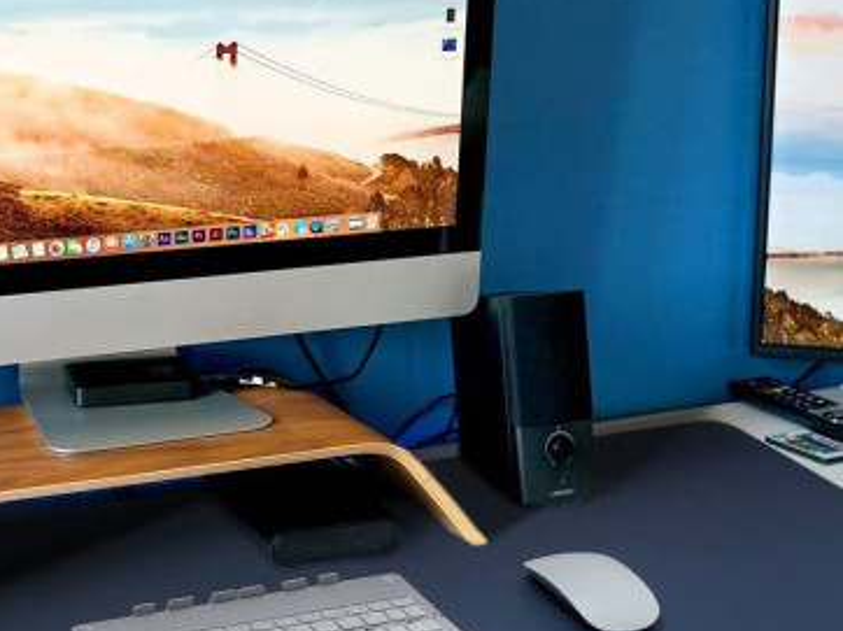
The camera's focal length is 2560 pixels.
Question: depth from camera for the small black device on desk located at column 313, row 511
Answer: roughly 190.6cm

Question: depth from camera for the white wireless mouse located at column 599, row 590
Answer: roughly 178.4cm

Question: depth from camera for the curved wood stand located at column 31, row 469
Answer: roughly 180.5cm

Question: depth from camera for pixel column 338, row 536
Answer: roughly 188.0cm

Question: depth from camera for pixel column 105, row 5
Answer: roughly 182.3cm

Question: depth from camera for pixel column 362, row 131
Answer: roughly 193.1cm

